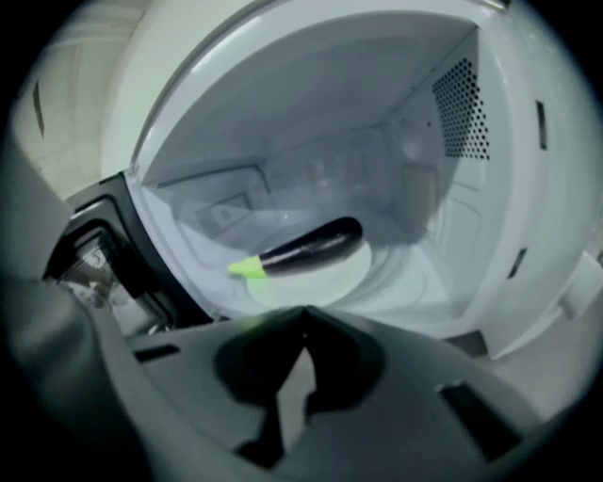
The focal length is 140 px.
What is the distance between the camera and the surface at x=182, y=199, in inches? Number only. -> 6.0
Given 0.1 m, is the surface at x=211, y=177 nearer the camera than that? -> No
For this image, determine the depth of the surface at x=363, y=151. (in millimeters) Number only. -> 227
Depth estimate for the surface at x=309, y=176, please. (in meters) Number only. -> 0.289
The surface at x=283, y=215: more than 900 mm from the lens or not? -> No
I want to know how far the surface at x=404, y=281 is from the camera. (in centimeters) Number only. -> 11.0
